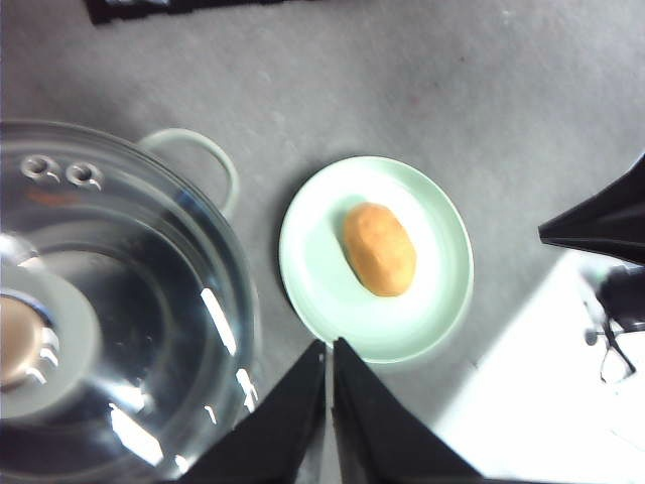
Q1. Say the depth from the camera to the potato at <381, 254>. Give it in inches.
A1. 16.5

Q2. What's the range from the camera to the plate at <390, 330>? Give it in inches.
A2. 18.2

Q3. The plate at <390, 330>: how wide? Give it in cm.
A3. 20.6

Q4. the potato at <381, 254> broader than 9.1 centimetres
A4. No.

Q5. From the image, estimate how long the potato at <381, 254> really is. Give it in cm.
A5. 9.3

